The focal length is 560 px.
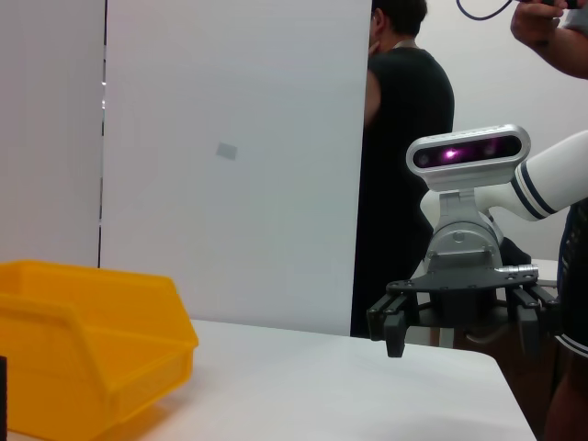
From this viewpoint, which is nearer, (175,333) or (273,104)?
(175,333)

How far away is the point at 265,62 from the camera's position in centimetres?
82.8

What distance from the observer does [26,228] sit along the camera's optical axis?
712 millimetres

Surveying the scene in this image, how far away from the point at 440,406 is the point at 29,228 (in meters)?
0.54

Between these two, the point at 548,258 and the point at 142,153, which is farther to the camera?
the point at 548,258

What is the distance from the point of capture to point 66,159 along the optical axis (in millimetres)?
785

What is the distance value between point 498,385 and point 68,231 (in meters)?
0.60

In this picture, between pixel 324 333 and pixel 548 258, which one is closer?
pixel 324 333

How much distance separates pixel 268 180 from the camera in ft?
2.76

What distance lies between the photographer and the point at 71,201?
0.80 metres

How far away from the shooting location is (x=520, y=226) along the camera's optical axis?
2.79 meters

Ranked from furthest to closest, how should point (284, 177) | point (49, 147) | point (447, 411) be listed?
1. point (284, 177)
2. point (49, 147)
3. point (447, 411)

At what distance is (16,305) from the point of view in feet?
1.47

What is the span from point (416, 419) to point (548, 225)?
99.03 inches

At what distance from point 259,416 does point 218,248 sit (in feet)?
1.21

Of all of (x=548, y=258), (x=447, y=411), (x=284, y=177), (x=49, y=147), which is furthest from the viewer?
(x=548, y=258)

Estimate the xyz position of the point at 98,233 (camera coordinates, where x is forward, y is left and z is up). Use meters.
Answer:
(0.885, 0.297, -0.017)

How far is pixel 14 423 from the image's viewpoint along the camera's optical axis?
0.47m

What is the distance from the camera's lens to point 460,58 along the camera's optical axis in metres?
2.75

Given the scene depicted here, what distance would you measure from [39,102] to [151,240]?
26.1cm

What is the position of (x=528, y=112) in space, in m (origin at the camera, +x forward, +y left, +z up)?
(2.723, -1.160, 0.533)

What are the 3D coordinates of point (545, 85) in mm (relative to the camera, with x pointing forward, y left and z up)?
(2698, -1227, 655)

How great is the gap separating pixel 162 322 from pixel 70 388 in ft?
0.41
